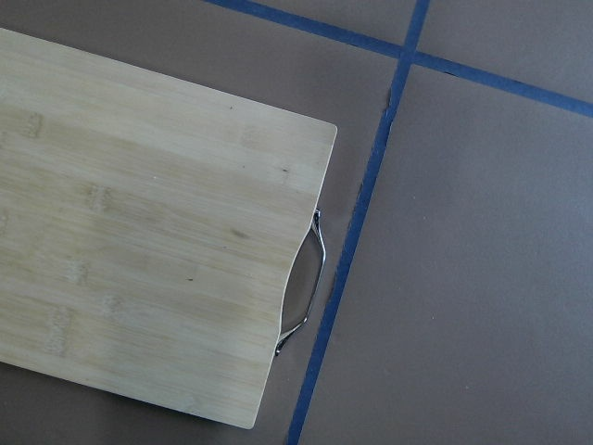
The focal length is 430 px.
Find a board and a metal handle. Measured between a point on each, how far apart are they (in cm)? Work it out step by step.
Board: pixel (159, 194), depth ≈ 32.1 cm
Metal handle: pixel (316, 227), depth ≈ 33.4 cm
Gap across the image ≈ 12.1 cm
Depth gap = 33.4 − 32.1 = 1.3 cm
Total distance = √(gap across the image² + depth gap²) = √(12.1² + 1.3²) = 12.2 cm
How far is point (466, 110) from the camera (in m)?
0.337
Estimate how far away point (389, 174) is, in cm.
33.7
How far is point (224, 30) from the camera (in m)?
0.332
